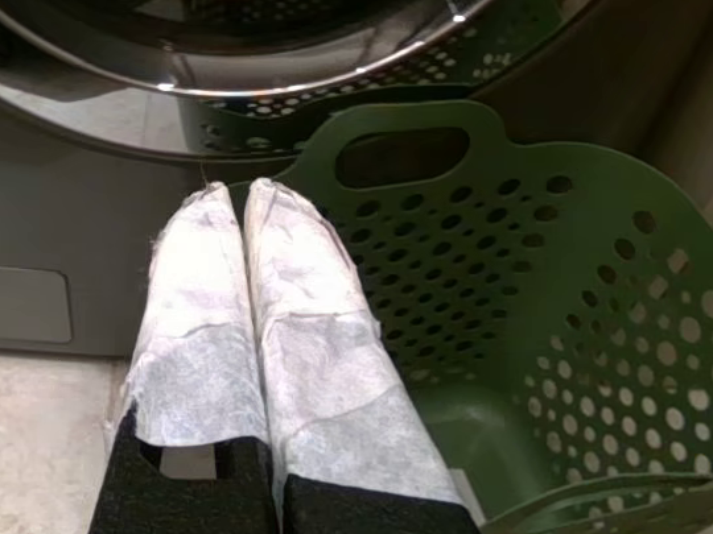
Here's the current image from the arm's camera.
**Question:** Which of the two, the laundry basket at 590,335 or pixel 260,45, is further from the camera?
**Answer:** Farther: the laundry basket at 590,335

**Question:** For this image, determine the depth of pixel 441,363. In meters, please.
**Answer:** That's 0.842 m.

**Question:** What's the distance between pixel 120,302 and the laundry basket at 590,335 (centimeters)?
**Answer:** I'd say 39.9 cm.

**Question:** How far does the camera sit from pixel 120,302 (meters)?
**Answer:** It's roughly 0.752 m from the lens.

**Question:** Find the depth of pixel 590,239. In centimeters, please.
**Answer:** 73.1 cm.

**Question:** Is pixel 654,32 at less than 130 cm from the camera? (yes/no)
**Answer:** Yes

